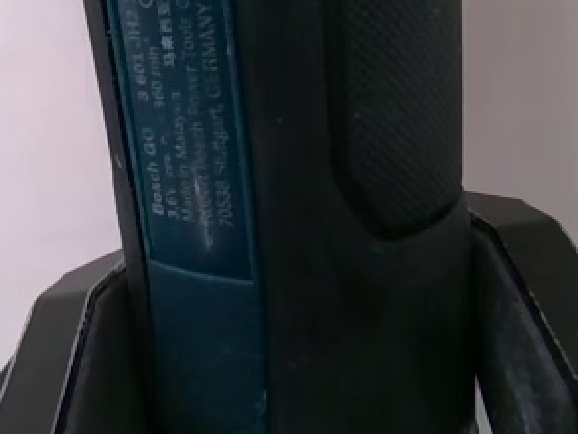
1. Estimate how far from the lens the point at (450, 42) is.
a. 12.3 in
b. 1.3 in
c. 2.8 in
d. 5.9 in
c.
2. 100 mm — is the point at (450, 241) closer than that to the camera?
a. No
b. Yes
b.
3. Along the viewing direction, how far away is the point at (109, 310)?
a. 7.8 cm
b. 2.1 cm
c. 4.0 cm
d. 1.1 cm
a.
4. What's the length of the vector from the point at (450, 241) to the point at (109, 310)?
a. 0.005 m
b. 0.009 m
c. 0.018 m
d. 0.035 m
d.
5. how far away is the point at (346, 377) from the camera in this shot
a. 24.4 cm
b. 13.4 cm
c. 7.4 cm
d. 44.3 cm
c.
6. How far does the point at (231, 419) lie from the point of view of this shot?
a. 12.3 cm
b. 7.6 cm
b.
